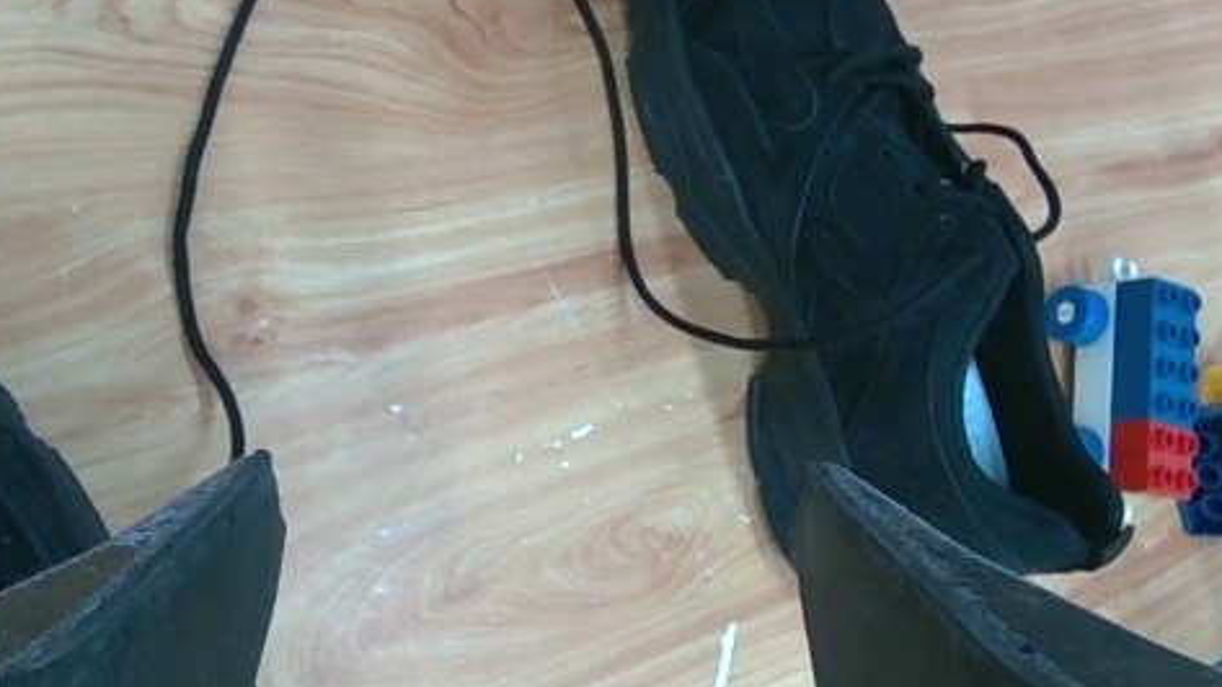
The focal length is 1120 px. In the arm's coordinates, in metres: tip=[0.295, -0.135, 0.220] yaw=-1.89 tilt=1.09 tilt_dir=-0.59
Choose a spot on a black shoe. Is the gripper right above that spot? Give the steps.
Black shoe: at (843, 210)
Spot straight below the gripper: (216, 489)
Offset right in the picture ≈ 0.183 m
Offset up in the picture ≈ 0.093 m
Picture right, in the arm's axes = (cos(yaw), sin(yaw)) = (cos(-1.89), sin(-1.89)) = (-0.314, -0.949)
Picture up, in the arm's axes = (-sin(yaw), cos(yaw)) = (0.949, -0.314)
Move = offset right * picture right + offset up * picture up = 0.183 * (-0.314, -0.949) + 0.093 * (0.949, -0.314) = (0.031, -0.203) m
Target = tip + move = (0.295, -0.135) + (0.031, -0.203) = (0.326, -0.338) m
Distance to move = sqrt(0.031^2 + (-0.203)^2) = 0.205 m
Lined up (within 0.02 m)? 0.205 >= 0.02, so no
